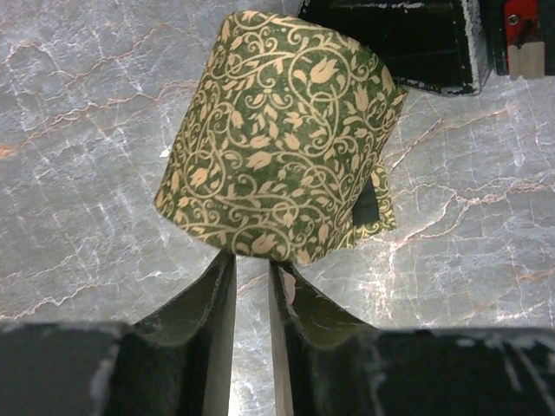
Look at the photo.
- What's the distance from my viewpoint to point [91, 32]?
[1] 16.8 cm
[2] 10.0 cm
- [1] 16.8 cm
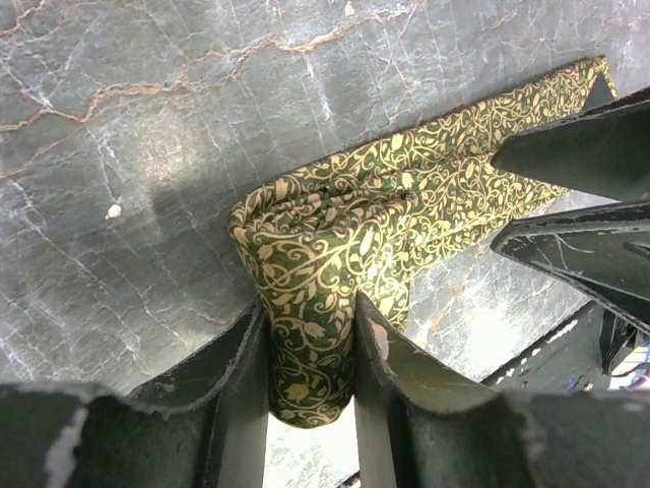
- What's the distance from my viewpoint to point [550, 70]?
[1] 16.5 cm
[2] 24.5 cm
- [2] 24.5 cm
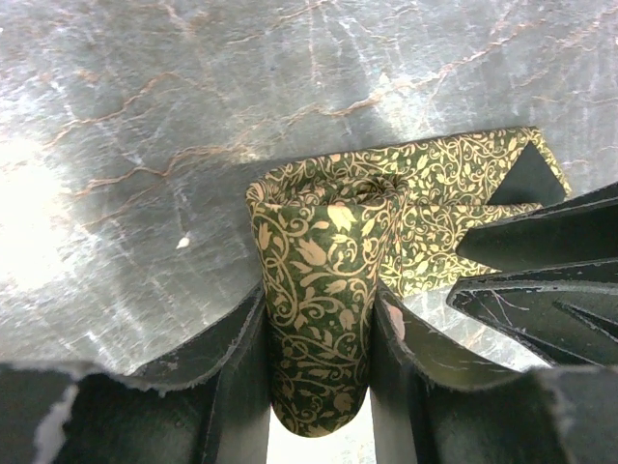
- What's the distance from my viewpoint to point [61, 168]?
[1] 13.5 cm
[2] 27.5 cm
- [1] 13.5 cm
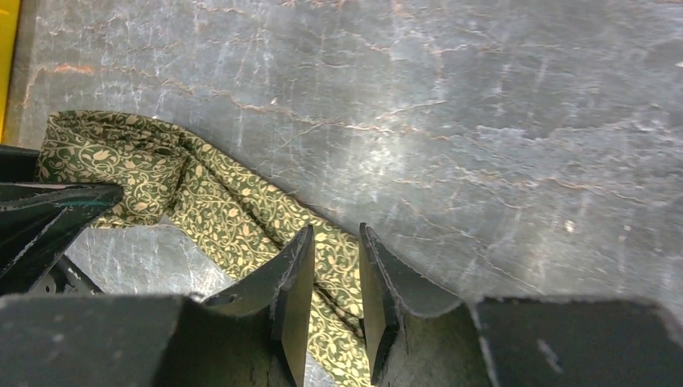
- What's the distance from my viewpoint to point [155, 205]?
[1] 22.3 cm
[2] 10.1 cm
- [1] 22.3 cm
